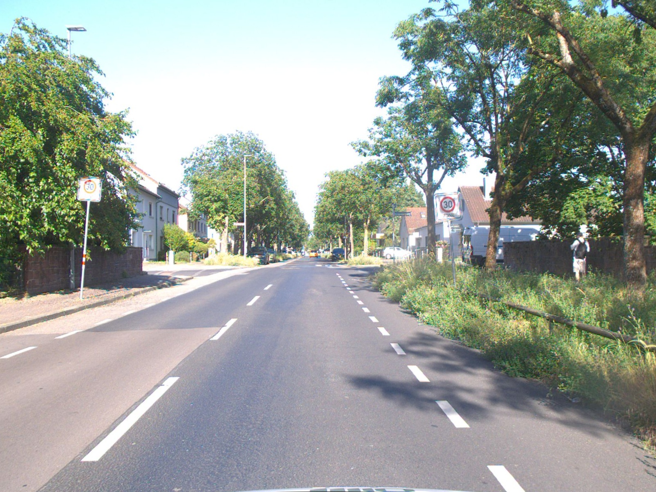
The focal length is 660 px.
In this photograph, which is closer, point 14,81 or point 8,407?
point 8,407

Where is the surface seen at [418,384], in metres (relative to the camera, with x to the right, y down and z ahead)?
(1.03, 1.49, 7.52)

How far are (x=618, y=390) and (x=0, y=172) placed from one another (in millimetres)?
18999

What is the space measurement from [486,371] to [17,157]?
14813mm

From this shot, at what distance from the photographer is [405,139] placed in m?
28.6

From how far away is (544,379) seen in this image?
806 centimetres

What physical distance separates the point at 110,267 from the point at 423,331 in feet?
61.1

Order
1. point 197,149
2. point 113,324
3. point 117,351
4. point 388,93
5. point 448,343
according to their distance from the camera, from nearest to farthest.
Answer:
point 117,351 → point 448,343 → point 113,324 → point 388,93 → point 197,149

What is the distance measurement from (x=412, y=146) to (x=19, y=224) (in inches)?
644

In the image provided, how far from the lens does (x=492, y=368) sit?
856 centimetres

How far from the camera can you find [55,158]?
19860 mm

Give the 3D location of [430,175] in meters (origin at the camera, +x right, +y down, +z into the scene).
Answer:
(4.58, -3.01, 29.57)

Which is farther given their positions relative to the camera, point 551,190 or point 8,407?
point 551,190

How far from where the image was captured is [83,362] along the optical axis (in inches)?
353

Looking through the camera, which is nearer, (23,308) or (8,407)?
(8,407)

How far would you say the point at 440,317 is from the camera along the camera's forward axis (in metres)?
13.3

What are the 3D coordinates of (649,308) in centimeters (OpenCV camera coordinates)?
(457, 85, 942)

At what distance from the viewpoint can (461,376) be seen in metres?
7.96

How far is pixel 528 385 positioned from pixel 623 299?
8.86 ft

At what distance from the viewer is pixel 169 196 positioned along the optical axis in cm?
7194

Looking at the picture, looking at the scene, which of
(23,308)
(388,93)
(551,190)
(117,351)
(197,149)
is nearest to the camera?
(117,351)

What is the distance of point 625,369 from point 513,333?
9.36 feet

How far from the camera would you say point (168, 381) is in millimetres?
7623
